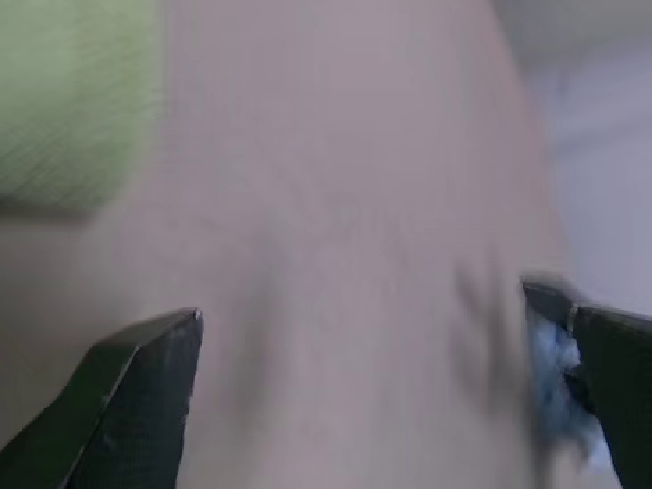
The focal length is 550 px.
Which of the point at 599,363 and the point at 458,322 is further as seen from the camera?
the point at 458,322

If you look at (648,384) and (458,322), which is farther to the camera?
(458,322)

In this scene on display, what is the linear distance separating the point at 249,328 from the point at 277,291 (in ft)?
0.075

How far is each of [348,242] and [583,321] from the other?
6.53 inches

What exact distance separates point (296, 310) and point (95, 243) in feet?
0.311

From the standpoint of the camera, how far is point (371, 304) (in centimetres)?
26.6

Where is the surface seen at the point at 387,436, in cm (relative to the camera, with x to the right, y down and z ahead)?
(2.8, 8.9, 24.9)

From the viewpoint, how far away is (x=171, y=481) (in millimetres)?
83

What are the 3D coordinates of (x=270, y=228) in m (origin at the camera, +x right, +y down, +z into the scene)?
(-0.021, -0.006, 0.206)

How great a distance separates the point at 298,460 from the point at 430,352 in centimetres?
15.4

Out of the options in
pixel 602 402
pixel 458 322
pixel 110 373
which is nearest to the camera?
pixel 110 373

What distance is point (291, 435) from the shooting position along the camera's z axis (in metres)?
0.187

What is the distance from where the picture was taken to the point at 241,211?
0.192 meters

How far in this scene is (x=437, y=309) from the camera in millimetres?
350

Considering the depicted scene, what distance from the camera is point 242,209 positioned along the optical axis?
0.193 metres

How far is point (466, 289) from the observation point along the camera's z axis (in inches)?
16.35

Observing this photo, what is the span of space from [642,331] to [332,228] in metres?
0.178

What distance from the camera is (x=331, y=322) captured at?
22.9cm

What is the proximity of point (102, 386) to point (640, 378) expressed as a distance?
0.075 m

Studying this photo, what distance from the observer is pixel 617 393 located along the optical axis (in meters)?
0.085

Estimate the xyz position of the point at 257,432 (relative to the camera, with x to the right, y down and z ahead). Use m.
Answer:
(-0.022, 0.060, 0.172)

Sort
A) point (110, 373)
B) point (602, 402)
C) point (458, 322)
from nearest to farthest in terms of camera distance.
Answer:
point (110, 373)
point (602, 402)
point (458, 322)
